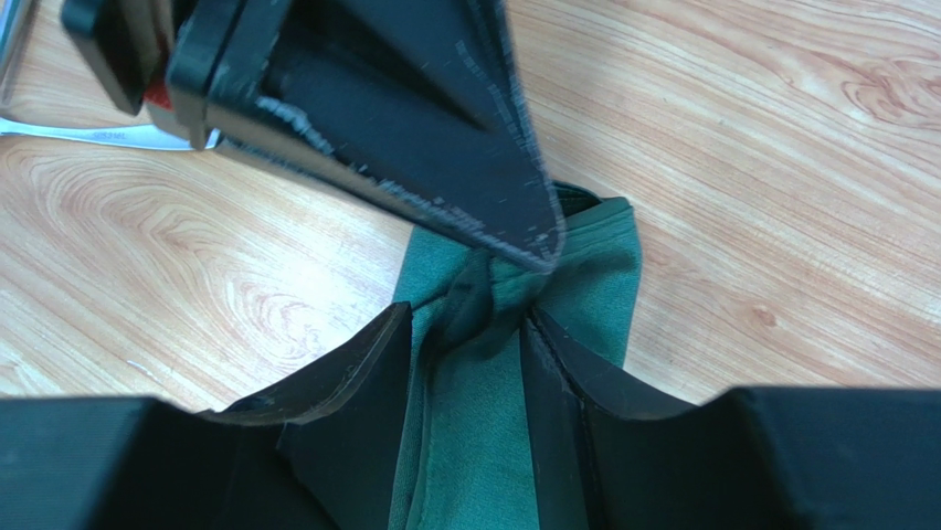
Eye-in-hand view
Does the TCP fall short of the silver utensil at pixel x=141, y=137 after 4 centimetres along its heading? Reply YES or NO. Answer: YES
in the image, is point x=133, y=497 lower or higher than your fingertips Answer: lower
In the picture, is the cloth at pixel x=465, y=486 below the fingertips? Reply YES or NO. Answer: YES
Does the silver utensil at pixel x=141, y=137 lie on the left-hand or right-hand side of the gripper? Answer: left
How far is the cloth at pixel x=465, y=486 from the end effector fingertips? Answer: around 6.8 centimetres
